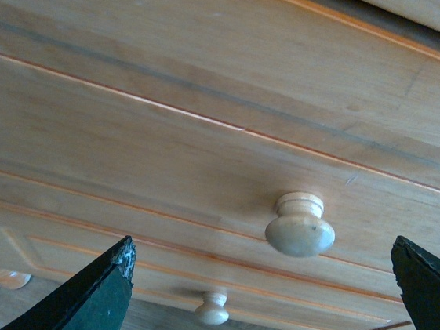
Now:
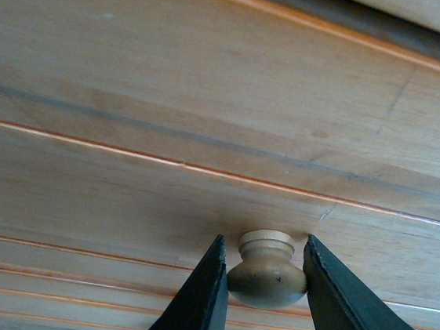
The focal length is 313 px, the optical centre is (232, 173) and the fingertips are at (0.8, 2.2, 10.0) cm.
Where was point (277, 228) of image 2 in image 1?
[309, 190]
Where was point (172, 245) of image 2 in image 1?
[218, 205]
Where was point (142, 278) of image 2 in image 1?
[183, 238]
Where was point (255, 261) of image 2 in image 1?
[294, 215]
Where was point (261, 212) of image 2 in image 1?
[298, 174]
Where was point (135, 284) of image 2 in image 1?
[175, 243]
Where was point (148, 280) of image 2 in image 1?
[189, 240]
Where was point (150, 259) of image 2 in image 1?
[196, 218]
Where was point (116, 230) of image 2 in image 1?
[174, 189]
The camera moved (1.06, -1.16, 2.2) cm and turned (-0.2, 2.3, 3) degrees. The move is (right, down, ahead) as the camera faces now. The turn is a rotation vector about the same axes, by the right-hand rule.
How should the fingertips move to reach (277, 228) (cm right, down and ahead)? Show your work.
Same point in image 1: (309, 190)
Lens distortion: small
With the camera's turn undone = (309, 190) rotated by (0.2, -2.3, -3) degrees = (297, 185)
Shift in y = 185 - 228 = -43 px
Pixels from centre = 185 - 173 = 12 px
Depth = (focal length * move down - pixels from centre * move ahead) / shift = (313 * (-1.16) - 12 * 2.2) / (-43) = (-363.08 - 26.4) / (-43) = -389.48 / (-43) = 9.1 cm
Right of the camera = (x - centre x) * depth / focal length = (277 - 232) * 9.1 / 313 = 1.3 cm
Down from the camera = (y - centre y) * depth / focal length = (228 - 173) * 9.1 / 313 = 1.6 cm
From the fingertips = (right, down, depth) - fingertips = (1.3, 1.6, 9.1) - (0.8, 2.2, 10.0) = (0.5, -0.6, -0.9) cm
Between the fingers? maybe
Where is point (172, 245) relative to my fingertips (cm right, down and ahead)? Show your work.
Same point in image 1: (218, 205)
Lens distortion: small
With the camera's turn undone = (218, 205) rotated by (0.2, -2.3, -3) degrees = (207, 205)
Shift in y = 205 - 245 = -40 px
Pixels from centre = 205 - 173 = 32 px
Depth = (focal length * move down - pixels from centre * move ahead) / shift = (313 * (-1.16) - 32 * 2.2) / (-40) = (-363.08 - 70.4) / (-40) = -433.48 / (-40) = 10.8 cm
Right of the camera = (x - centre x) * depth / focal length = (172 - 232) * 10.8 / 313 = -2.1 cm
Down from the camera = (y - centre y) * depth / focal length = (245 - 173) * 10.8 / 313 = 2.5 cm
From the fingertips = (right, down, depth) - fingertips = (-2.1, 2.5, 10.8) - (0.8, 2.2, 10.0) = (-2.9, 0.3, 0.8) cm
Between the fingers? maybe
